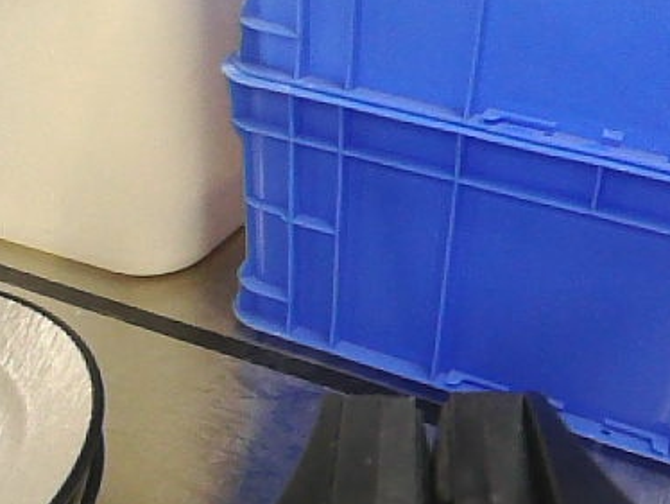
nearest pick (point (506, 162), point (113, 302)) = Point (506, 162).
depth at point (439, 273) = 47 cm.
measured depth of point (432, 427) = 48 cm.
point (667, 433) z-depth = 45 cm.
